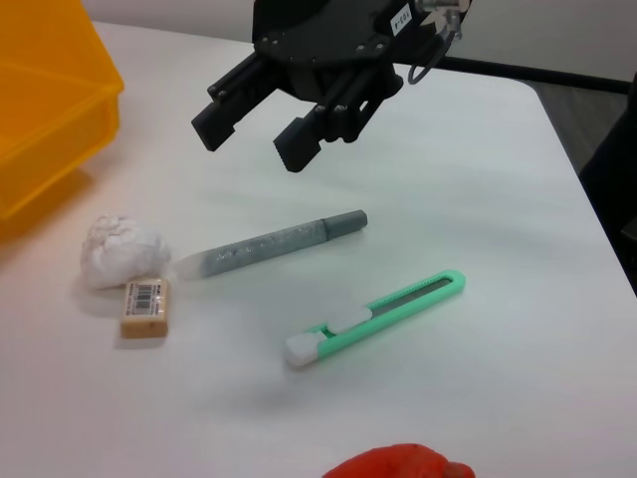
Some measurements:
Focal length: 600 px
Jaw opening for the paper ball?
Just about 4.7 centimeters.
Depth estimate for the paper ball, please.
Maybe 32.1 centimeters.
